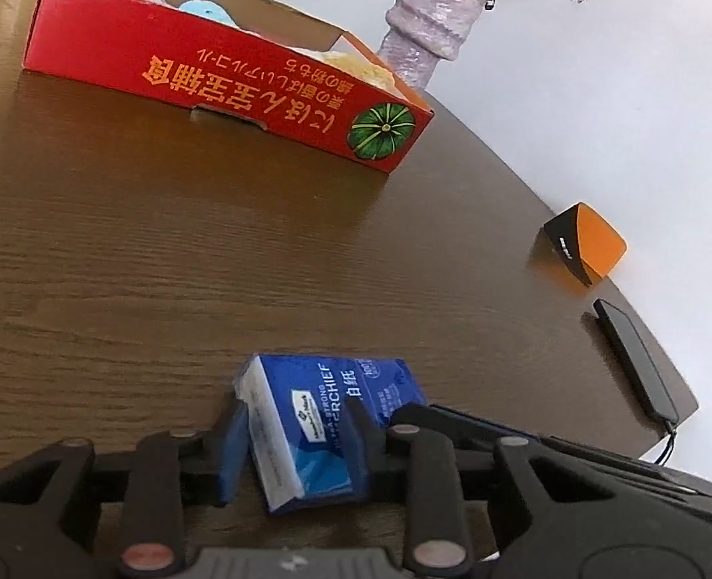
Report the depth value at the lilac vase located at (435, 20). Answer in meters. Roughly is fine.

Close to 0.70 meters.

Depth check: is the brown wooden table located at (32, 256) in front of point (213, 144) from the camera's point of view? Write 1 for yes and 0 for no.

1

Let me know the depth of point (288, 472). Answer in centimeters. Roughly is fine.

Its depth is about 14 centimeters.

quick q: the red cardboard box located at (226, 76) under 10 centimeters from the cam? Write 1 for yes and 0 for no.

0

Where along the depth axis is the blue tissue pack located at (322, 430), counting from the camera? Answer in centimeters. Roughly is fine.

Close to 15 centimeters.

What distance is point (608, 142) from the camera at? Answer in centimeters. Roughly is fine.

It's roughly 72 centimeters from the lens.

